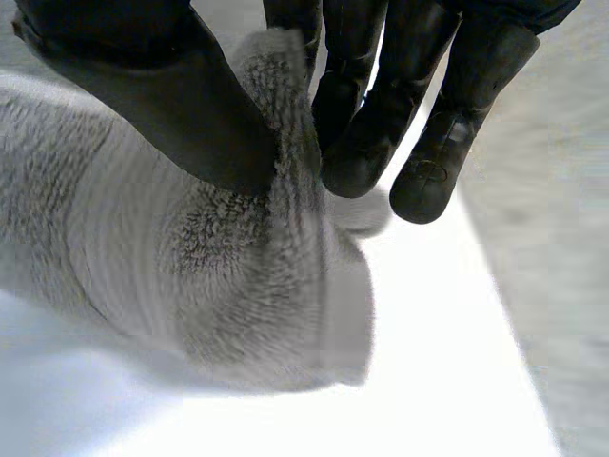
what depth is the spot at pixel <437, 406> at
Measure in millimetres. 424 millimetres.
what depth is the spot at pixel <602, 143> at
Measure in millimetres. 500 millimetres.
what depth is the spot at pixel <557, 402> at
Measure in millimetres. 552 millimetres.
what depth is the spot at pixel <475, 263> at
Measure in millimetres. 571 millimetres.
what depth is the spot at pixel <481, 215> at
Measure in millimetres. 612 millimetres.
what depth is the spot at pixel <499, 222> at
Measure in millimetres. 595 millimetres.
